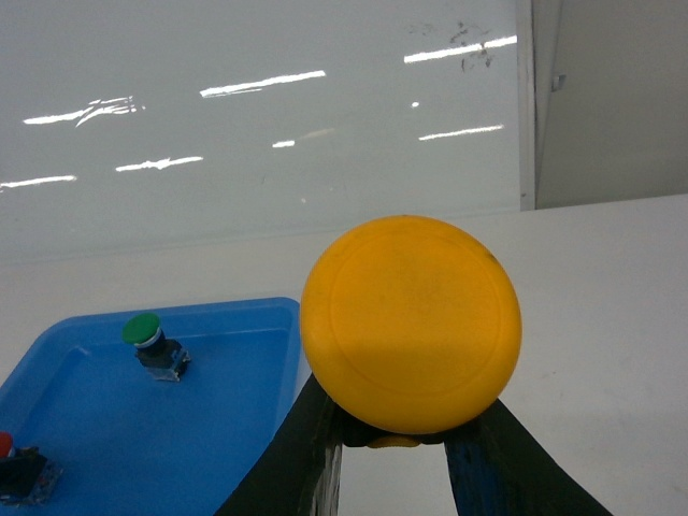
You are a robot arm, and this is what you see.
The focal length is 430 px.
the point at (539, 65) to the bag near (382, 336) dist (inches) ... bag not found
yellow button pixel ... (410, 323)
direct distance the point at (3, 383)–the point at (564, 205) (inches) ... 29.6
